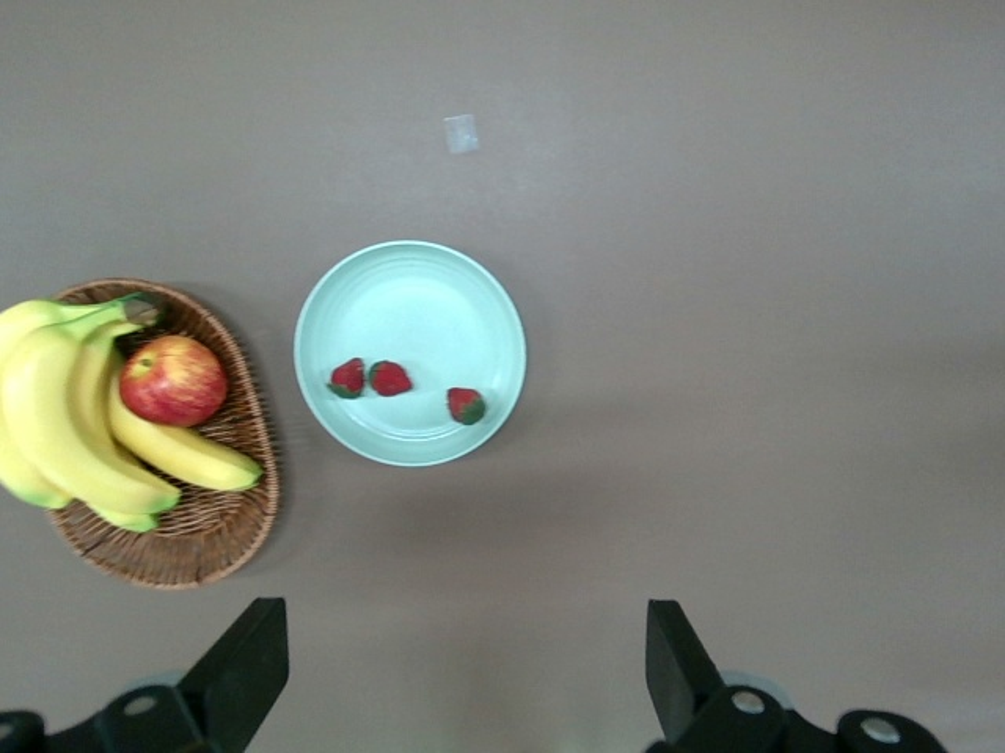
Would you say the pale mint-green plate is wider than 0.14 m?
Yep.
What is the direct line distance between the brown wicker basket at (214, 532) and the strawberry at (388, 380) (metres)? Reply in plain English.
Approximately 0.219 m.
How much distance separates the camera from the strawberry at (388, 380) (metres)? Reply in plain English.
0.533 m.
